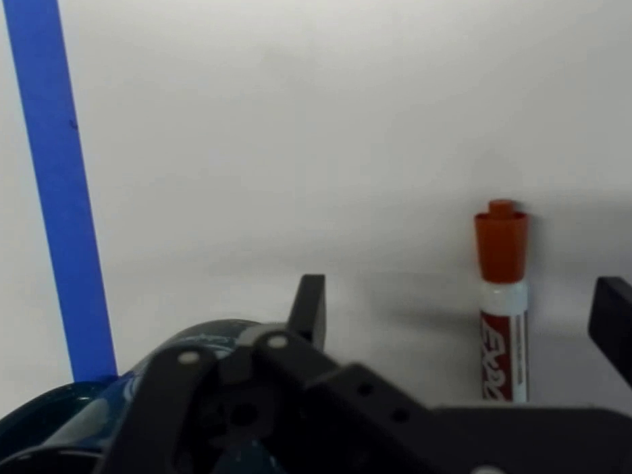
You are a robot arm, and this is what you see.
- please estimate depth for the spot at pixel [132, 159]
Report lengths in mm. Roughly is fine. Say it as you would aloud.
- Two hundred ten millimetres.
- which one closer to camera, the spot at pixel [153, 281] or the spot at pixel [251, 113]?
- The spot at pixel [251, 113].
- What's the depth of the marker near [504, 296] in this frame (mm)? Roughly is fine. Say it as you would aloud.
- One hundred seventy-seven millimetres.
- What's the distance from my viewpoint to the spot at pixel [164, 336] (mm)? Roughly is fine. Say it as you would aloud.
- Two hundred thirty millimetres.
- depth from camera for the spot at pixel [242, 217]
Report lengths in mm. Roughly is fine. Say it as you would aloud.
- Two hundred five millimetres.
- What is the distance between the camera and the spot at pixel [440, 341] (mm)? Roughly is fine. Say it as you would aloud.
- One hundred ninety-eight millimetres.
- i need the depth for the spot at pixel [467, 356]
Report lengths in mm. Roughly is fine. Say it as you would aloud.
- One hundred ninety-six millimetres.
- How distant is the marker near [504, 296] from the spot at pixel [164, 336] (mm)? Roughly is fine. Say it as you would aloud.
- One hundred forty-nine millimetres.
